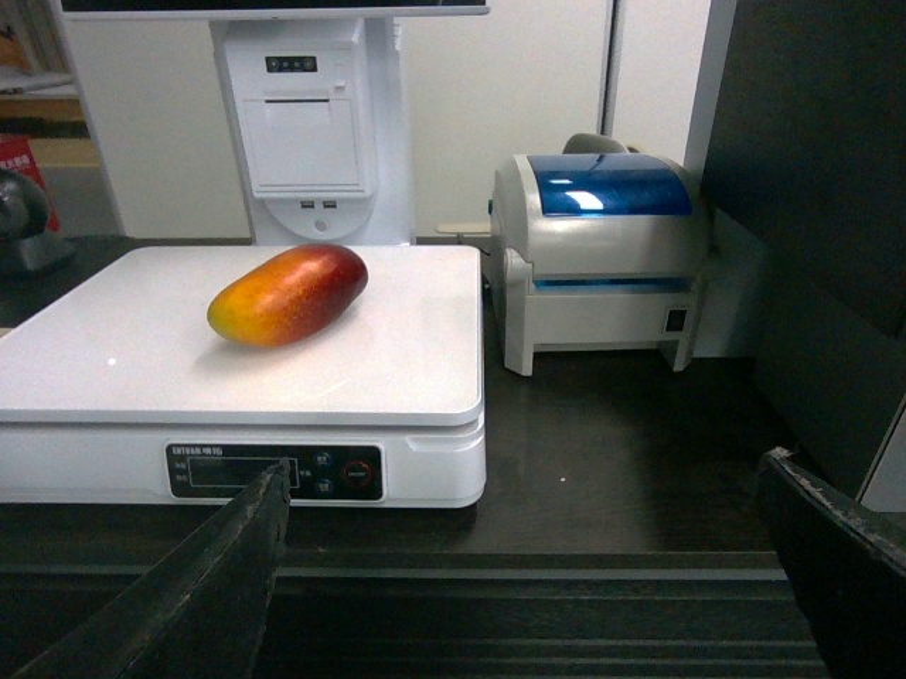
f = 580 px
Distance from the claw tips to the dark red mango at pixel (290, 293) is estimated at 30.8 centimeters.
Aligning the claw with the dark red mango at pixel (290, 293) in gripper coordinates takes 12.6 centimeters left and 8.5 centimeters down.
